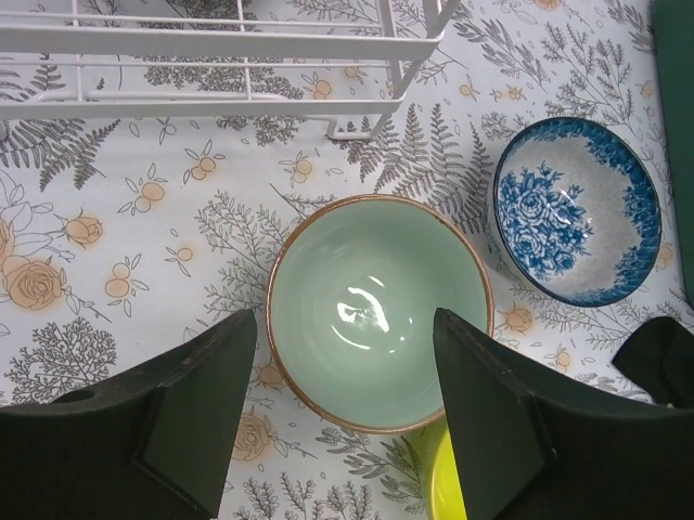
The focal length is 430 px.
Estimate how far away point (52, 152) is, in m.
0.247
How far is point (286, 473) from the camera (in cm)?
25.1
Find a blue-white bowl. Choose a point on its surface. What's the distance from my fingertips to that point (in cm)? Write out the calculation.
Where the fingertips would meet: at (343, 319), depth ≈ 14.9 cm
Blue-white bowl: at (575, 211), depth ≈ 30.3 cm
Forward = object depth − fingertip depth = 30.3 − 14.9 = 15.4 cm
Right of the fingertips ≈ 16.4 cm
Down from the fingertips ≈ -5.7 cm
Total distance = √(forward² + right² + down²) = √(15.4² + 16.4² + (-5.7)²) = 23.2 cm
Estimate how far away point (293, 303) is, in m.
0.221
